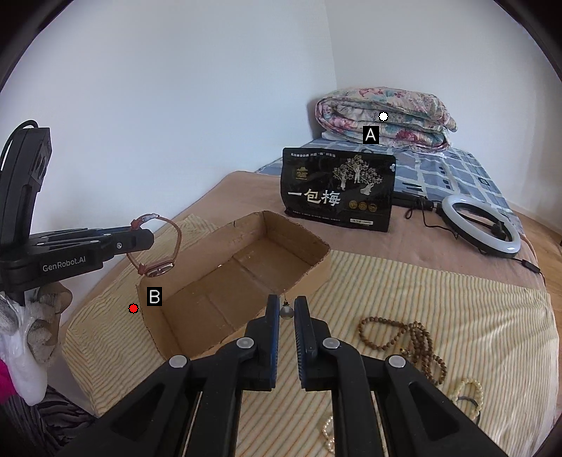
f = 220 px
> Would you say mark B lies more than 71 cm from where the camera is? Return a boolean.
False
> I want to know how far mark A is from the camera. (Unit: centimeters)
85.1 cm.
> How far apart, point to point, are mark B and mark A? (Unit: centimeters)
119.9 cm.
